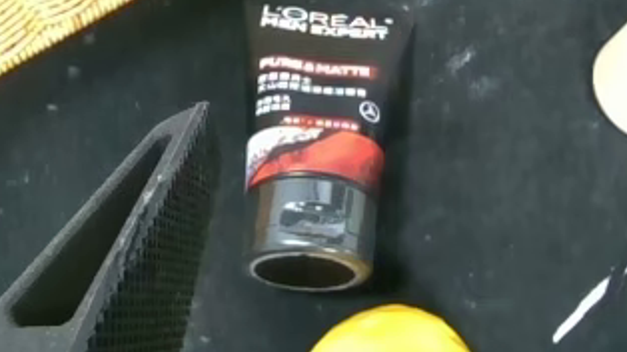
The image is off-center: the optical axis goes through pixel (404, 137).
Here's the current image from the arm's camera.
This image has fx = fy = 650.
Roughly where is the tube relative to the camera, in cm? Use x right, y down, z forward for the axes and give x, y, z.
-3.3, -3.4, 26.9

